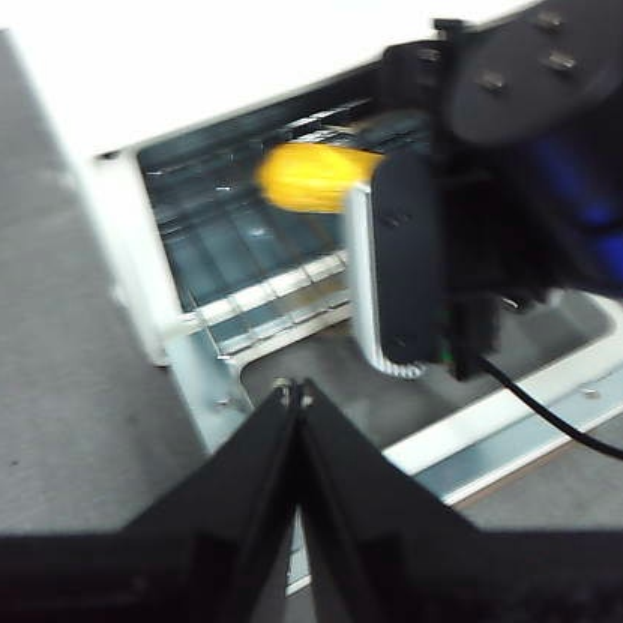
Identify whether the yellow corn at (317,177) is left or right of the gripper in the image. Right
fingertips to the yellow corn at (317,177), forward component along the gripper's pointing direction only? About 285 millimetres
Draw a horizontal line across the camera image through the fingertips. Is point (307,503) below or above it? Below
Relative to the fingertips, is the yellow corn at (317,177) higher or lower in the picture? Higher
